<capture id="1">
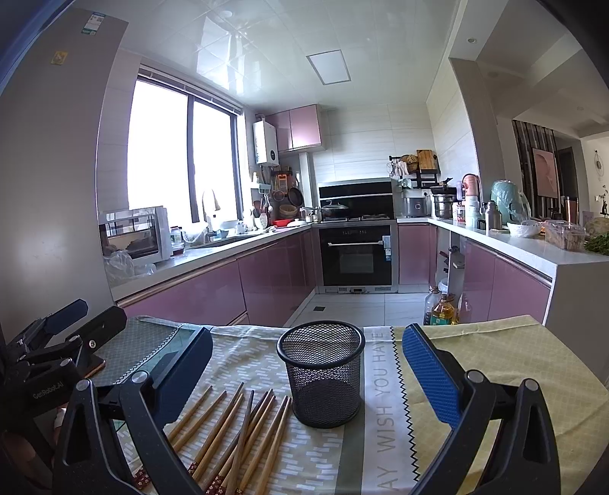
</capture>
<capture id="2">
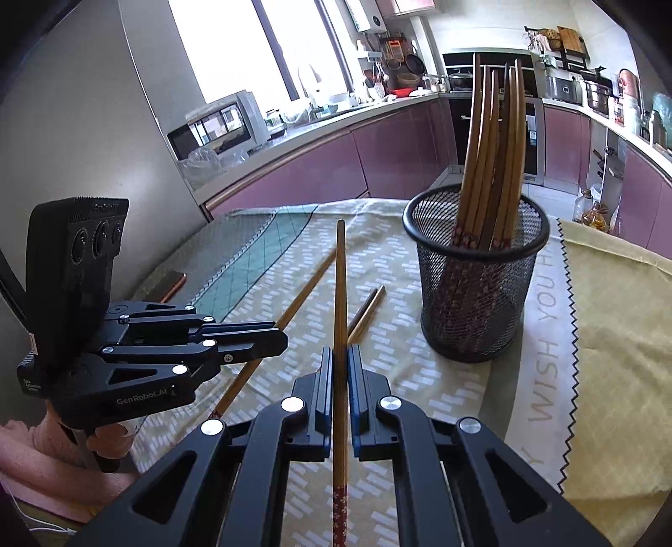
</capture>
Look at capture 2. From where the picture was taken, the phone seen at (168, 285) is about 1.2 feet away.
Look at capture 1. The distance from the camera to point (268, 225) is 8.3 feet.
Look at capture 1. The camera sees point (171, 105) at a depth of 4.4 feet.
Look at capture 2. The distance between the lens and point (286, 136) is 3.1 feet.
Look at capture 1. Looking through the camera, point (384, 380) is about 0.9 feet away.
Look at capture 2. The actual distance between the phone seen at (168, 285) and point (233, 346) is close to 1.1 feet.
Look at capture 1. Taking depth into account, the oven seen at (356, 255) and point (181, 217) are 5.6 feet apart.
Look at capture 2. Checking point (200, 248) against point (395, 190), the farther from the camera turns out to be point (395, 190).
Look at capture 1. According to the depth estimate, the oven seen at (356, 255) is 7.8 feet from the camera.
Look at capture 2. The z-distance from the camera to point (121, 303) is 0.5 feet.
